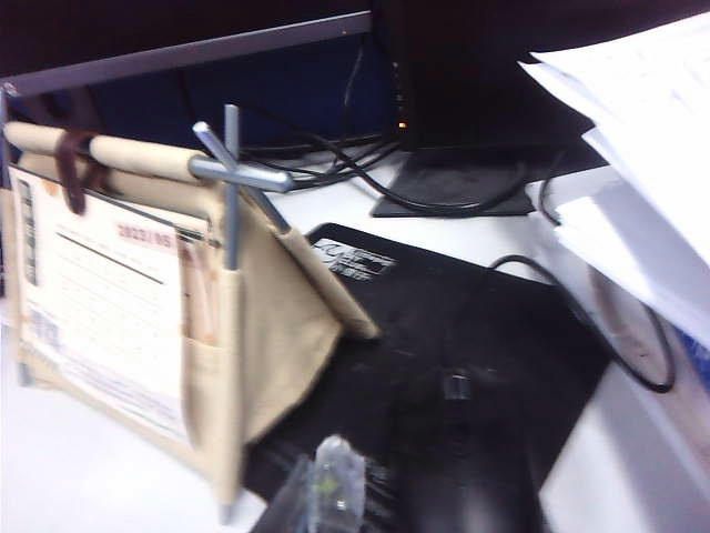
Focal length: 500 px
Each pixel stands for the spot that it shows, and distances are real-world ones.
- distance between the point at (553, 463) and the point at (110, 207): 0.233 m.
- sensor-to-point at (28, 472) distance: 0.268 m.
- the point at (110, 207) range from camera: 0.229 m.
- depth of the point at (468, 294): 0.335 m.
